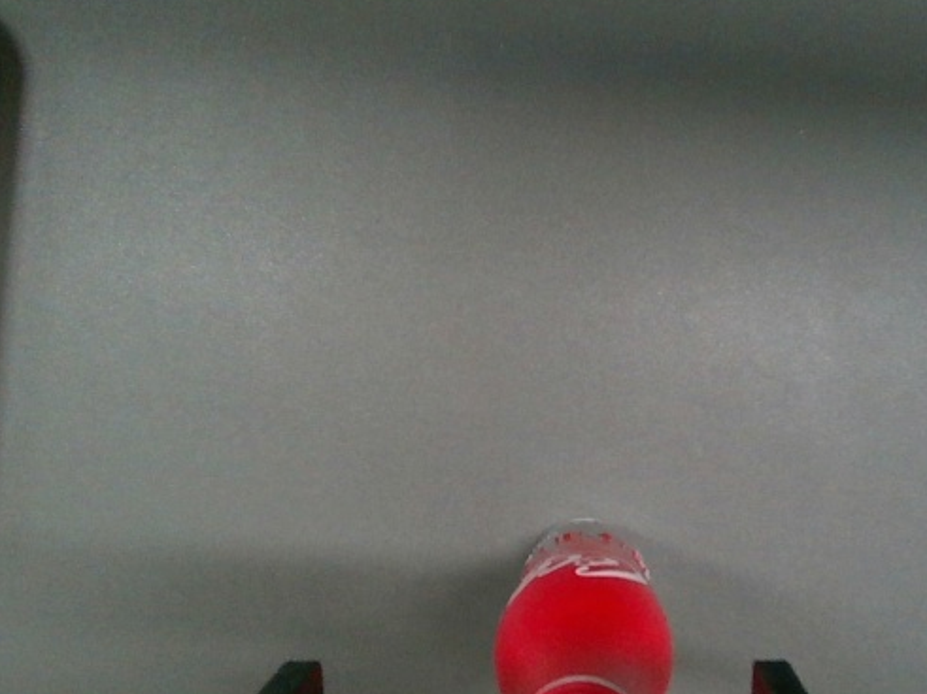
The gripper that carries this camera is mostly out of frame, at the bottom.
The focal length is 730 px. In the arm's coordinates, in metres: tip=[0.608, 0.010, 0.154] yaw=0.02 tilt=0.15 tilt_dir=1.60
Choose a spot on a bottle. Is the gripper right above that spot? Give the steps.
Bottle: at (584, 632)
Spot straight below the gripper: (529, 674)
Error right in the image ≈ 0.012 m
Error up in the image ≈ 0.004 m
Image right, in the arm's axes = (cos(yaw), sin(yaw)) = (cos(0.02), sin(0.02)) = (1.000, 0.020)
Image up, in the arm's axes = (-sin(yaw), cos(yaw)) = (-0.020, 1.000)
Move = error right × image right + error up × image up = 0.012 × (1.000, 0.020) + 0.004 × (-0.020, 1.000) = (0.012, 0.004) m
New position = tip + move = (0.608, 0.010) + (0.012, 0.004) = (0.620, 0.014) m
Length of the move = √(0.012² + 0.004²) = 0.013 m
Lined up (within 0.02 m)? 0.013 < 0.02, so yes
